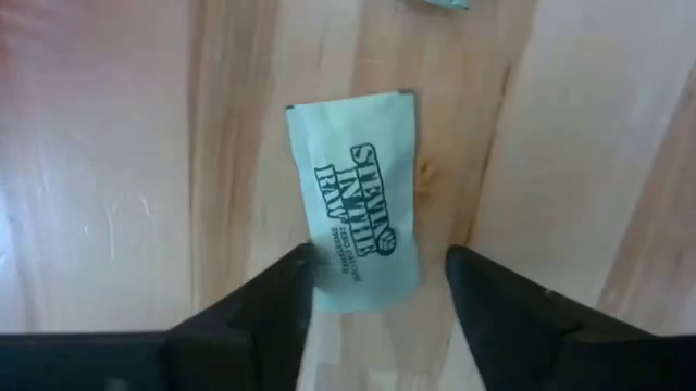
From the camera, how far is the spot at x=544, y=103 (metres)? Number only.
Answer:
0.086
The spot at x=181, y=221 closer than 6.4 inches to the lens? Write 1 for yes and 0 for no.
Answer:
1
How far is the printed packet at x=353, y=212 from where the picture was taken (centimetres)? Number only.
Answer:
9.7
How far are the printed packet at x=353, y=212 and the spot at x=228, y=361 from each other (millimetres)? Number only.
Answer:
54
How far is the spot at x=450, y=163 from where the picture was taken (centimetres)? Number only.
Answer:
9.2
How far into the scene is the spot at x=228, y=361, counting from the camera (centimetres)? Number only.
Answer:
4.9
